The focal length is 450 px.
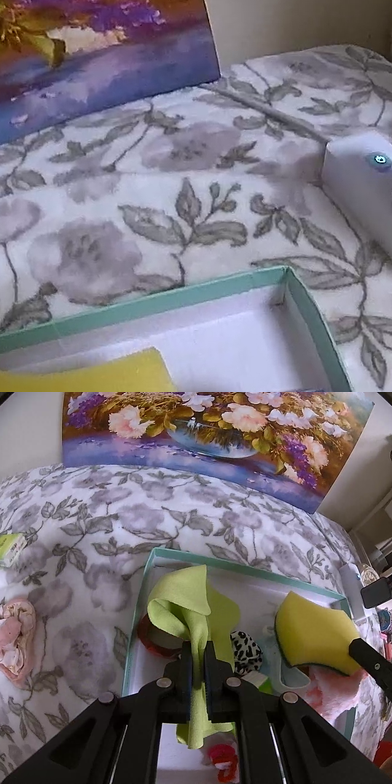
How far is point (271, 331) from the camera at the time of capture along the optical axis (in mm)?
223

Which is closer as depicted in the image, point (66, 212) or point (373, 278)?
point (373, 278)

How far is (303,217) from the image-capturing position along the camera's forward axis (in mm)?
284

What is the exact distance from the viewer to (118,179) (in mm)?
327

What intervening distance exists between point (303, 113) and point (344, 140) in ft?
0.272

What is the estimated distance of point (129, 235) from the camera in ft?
0.933

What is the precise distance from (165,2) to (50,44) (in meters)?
0.104

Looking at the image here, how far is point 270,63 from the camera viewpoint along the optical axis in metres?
0.445

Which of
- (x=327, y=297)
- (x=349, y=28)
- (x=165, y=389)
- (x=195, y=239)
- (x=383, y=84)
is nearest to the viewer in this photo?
(x=165, y=389)

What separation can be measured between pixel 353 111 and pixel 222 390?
274mm

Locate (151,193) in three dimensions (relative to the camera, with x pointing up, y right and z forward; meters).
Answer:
(0.001, -0.031, 0.311)

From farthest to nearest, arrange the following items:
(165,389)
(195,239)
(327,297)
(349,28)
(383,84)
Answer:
(349,28), (383,84), (195,239), (327,297), (165,389)

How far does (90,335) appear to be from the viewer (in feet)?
0.711

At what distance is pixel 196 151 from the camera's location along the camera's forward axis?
342 mm

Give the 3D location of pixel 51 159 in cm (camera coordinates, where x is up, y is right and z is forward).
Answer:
(3.4, -11.6, 36.0)

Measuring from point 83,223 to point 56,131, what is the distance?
0.434ft

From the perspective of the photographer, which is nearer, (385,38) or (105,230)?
(105,230)

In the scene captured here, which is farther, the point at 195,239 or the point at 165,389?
the point at 195,239

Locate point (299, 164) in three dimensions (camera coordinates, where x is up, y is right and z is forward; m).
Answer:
(0.026, 0.075, 0.320)

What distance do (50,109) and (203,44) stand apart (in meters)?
0.149

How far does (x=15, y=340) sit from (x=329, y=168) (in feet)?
0.732

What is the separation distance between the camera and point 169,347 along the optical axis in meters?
0.220

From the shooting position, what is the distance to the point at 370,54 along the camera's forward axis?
459 mm
